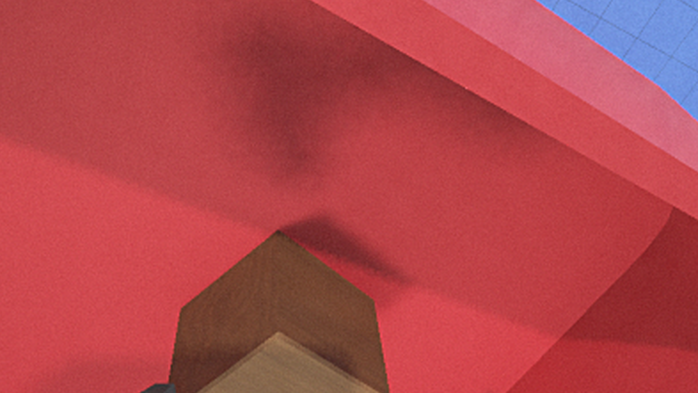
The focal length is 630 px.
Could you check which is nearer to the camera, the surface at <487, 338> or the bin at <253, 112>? The bin at <253, 112>, it seems.
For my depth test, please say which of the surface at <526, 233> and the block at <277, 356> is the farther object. The surface at <526, 233> is further away.
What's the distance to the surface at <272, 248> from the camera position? The depth is 17.8 centimeters.
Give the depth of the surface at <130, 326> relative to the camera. The camera is 20.0 centimeters from the surface at <130, 326>.
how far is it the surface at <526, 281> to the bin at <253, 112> Looks like 10.6 centimeters.
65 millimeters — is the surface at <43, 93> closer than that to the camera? No
